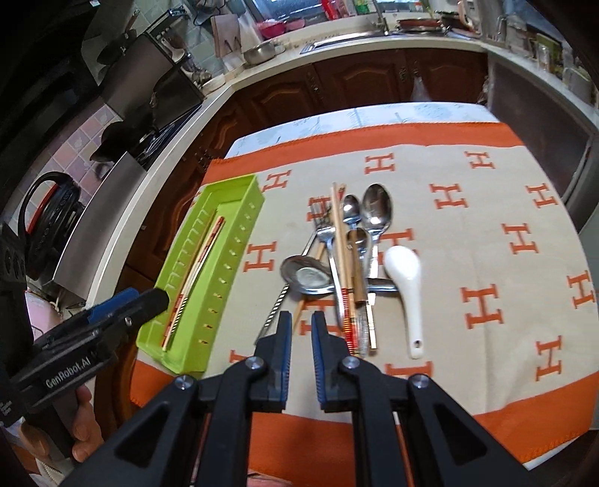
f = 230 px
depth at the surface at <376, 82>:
67 centimetres
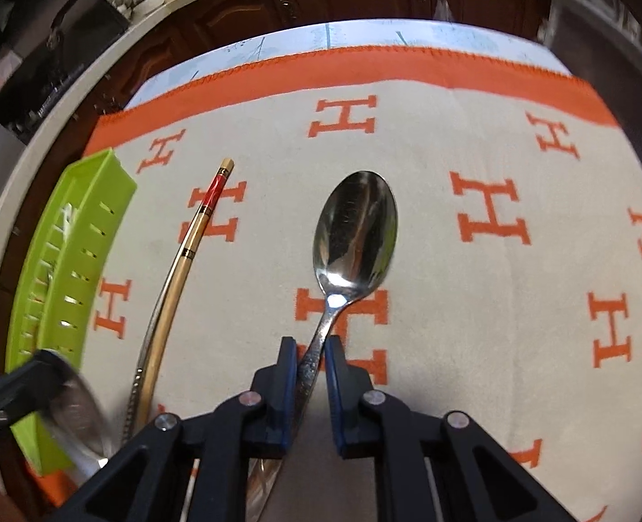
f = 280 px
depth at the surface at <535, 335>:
10 centimetres
